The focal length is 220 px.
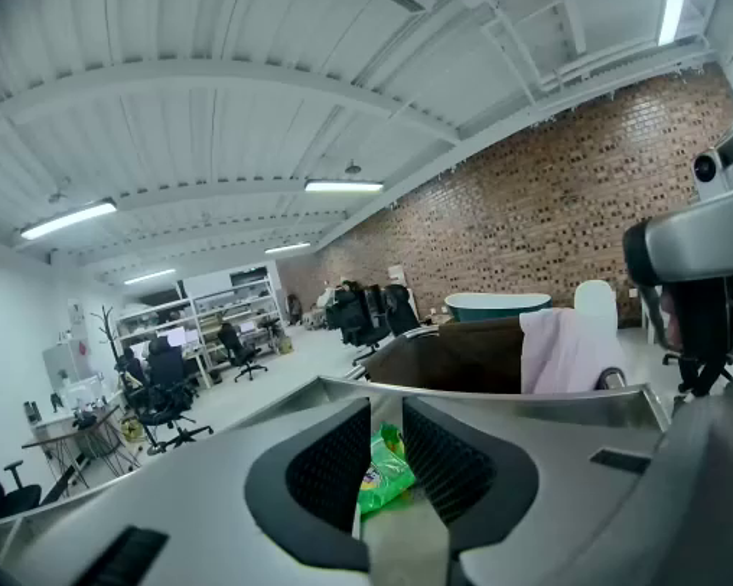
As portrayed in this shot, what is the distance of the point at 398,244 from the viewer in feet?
15.03

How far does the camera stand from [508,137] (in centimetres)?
243.9

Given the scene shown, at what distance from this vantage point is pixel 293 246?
5.39 metres

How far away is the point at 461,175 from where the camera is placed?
320.3 cm

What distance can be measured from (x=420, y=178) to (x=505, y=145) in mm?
1619

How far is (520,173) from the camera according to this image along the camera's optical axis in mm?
2484

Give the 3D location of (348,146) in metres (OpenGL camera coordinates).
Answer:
(-0.287, 2.036, -2.707)

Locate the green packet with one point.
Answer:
[385,471]

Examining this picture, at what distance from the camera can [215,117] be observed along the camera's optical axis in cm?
147.3

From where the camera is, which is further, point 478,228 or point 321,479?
point 478,228

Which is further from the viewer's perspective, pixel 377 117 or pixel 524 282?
pixel 524 282

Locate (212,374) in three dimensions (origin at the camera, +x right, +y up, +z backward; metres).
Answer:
(-3.093, -1.621, -3.828)

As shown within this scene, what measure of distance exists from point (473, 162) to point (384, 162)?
59.47 inches

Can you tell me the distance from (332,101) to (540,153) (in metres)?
2.81

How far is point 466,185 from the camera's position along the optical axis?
3.18 meters

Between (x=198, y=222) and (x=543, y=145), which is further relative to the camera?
(x=198, y=222)

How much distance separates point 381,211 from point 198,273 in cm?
426.1

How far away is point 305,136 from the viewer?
2229 mm
